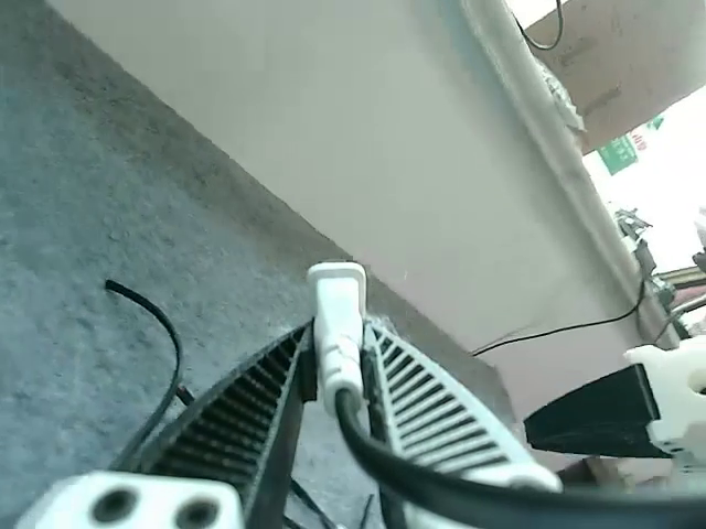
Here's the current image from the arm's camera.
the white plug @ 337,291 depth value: 134 millimeters.
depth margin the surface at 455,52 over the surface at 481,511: 363 millimeters.
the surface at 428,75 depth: 444 millimeters.
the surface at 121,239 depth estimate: 292 millimeters.
